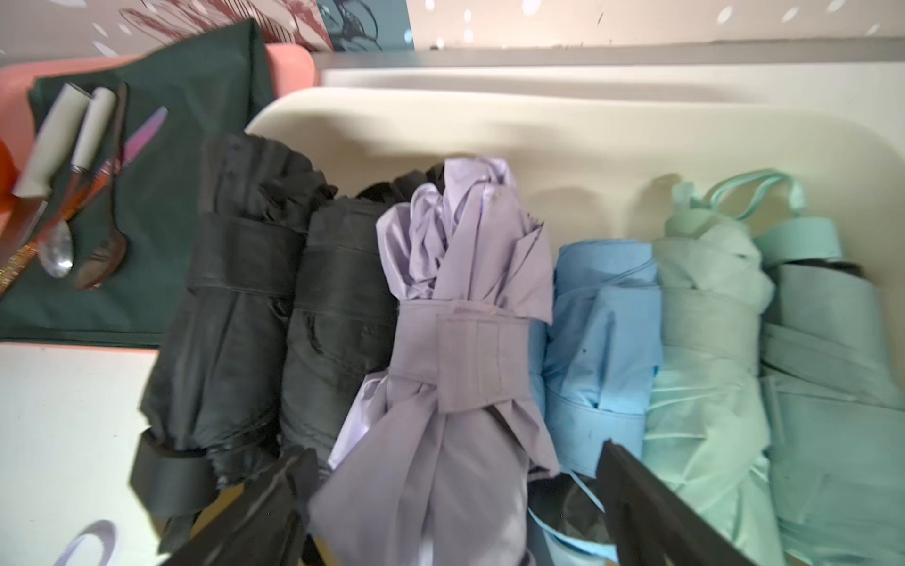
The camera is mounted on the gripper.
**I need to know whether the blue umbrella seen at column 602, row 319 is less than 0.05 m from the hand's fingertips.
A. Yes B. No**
B

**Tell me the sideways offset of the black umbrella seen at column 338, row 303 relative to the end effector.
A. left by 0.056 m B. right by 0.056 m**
A

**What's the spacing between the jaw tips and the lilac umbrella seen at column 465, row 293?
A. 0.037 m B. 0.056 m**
B

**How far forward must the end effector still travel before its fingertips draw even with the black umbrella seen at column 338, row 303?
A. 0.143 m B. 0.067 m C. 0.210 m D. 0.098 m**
B

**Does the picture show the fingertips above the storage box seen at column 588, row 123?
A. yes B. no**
B

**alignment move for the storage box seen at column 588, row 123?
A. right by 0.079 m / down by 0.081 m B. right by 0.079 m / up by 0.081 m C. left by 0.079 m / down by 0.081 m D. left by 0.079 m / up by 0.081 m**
B

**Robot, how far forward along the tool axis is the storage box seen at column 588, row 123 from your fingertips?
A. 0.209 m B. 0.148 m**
B

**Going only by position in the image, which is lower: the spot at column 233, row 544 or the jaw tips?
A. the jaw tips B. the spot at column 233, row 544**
B

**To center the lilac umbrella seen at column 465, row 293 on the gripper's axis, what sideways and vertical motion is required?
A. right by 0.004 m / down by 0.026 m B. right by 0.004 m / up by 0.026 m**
B

